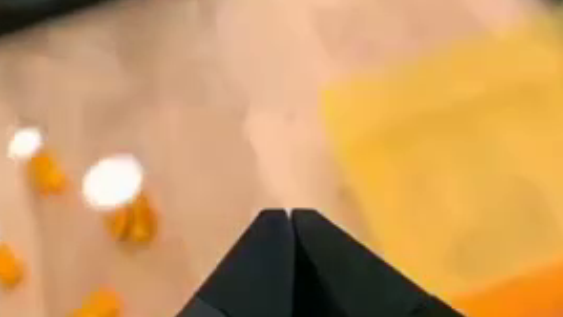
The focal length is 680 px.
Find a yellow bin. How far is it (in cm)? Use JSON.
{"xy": [555, 137], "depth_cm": 52.6}
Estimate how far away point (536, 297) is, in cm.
42.5
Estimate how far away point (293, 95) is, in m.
0.60
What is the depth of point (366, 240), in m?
0.51
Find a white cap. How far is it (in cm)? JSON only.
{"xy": [112, 187], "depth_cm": 49.9}
